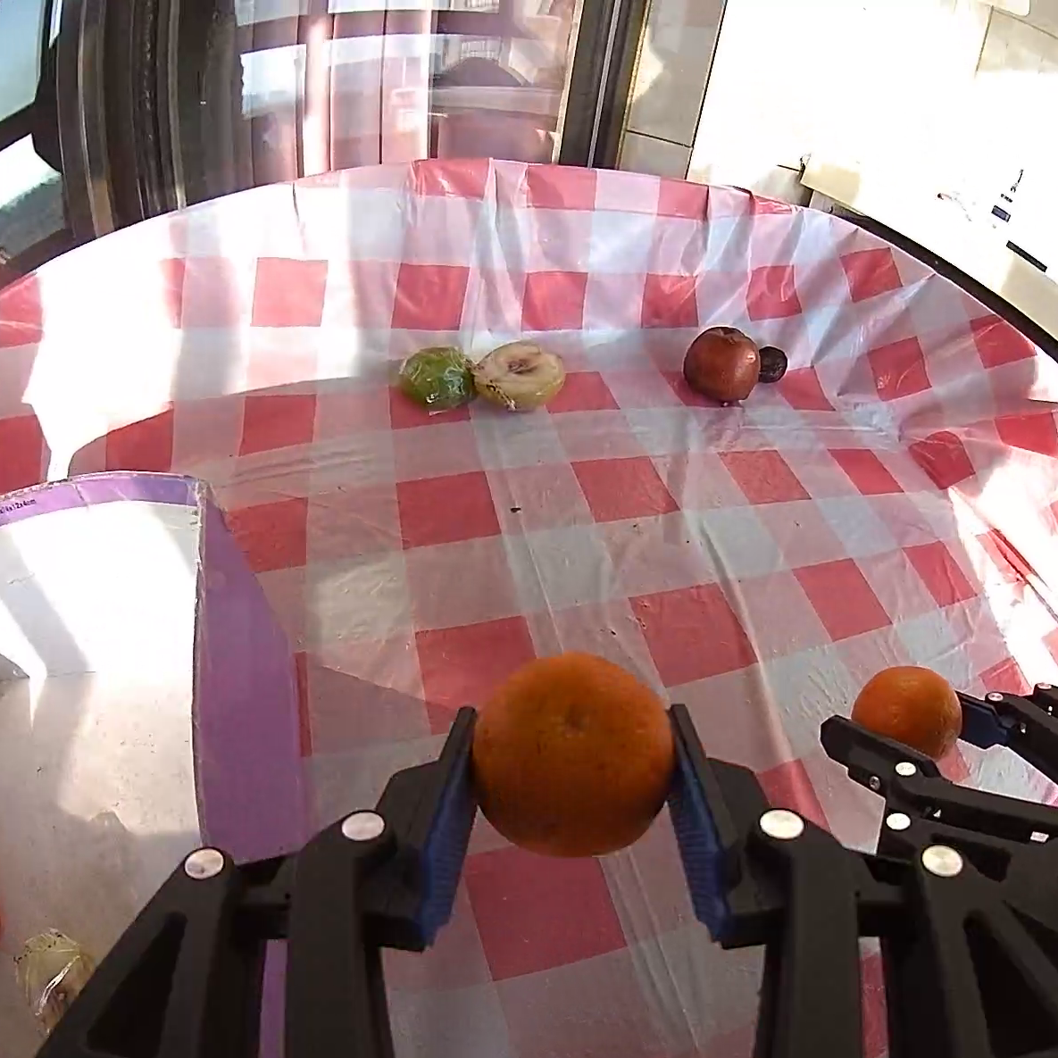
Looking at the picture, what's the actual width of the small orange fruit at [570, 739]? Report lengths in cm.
3.8 cm

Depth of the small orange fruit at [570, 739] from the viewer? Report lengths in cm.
9.5 cm

